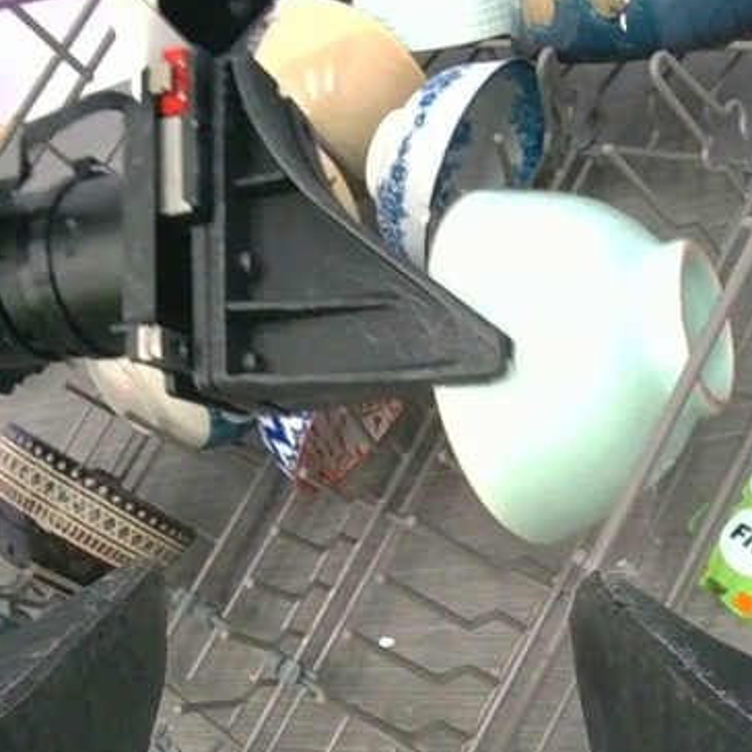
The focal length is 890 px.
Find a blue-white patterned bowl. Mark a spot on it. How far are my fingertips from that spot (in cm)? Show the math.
Where the fingertips would meet: pixel (366, 589), depth: about 14.9 cm
Blue-white patterned bowl: pixel (458, 145), depth: about 39.3 cm
Forward = object depth - fingertip depth = 39.3 - 14.9 = 24.4 cm
Right of the fingertips: about 3.5 cm
Down from the fingertips: about -16.6 cm
Straight-line distance = sqrt(forward^2 + right^2 + down^2) = sqrt(24.4^2 + 3.5^2 + (-16.6)^2) = 29.7 cm
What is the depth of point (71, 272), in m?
0.272
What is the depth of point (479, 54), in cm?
49.2
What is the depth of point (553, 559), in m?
0.424
